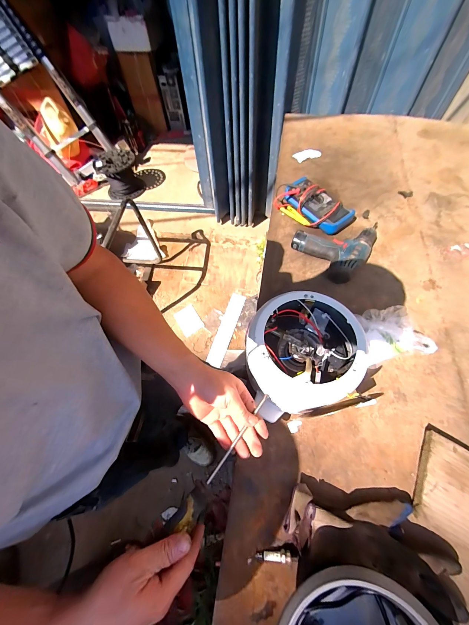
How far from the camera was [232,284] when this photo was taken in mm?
1600

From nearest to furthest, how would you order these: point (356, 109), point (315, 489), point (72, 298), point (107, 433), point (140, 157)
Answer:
point (72, 298)
point (107, 433)
point (315, 489)
point (356, 109)
point (140, 157)

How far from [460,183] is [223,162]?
3.589ft

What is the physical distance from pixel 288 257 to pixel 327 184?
0.328 metres

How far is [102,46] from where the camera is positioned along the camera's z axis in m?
1.850

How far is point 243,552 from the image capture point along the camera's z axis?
0.370 m

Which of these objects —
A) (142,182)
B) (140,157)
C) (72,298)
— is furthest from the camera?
(140,157)

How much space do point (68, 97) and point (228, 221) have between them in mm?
1537

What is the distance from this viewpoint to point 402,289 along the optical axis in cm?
58.4

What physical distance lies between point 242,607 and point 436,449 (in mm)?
386

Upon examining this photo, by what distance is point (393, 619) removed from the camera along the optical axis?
0.326 metres

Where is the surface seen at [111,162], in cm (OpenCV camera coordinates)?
(-92.9, -112.7, 180.2)

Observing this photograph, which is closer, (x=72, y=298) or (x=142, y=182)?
(x=72, y=298)

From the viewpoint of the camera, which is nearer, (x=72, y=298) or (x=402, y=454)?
(x=72, y=298)

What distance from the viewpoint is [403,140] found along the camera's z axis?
827 mm

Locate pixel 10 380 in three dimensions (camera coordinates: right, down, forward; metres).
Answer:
(-0.199, 0.060, 0.212)

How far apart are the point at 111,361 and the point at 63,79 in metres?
2.498

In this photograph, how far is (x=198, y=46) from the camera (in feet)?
3.472

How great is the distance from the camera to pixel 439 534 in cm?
36.1

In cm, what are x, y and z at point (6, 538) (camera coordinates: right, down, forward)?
(-26.1, 25.8, 27.3)

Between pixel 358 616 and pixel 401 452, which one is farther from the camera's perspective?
pixel 401 452

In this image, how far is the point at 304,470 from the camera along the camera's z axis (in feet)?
1.377

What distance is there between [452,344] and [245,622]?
605mm
